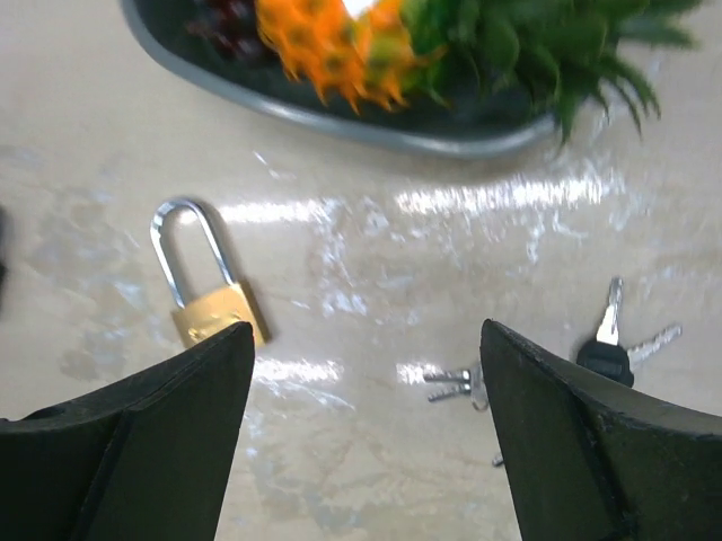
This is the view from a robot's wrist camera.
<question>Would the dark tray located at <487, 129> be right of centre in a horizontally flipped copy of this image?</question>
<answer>no</answer>
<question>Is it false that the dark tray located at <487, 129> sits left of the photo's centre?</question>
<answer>yes</answer>
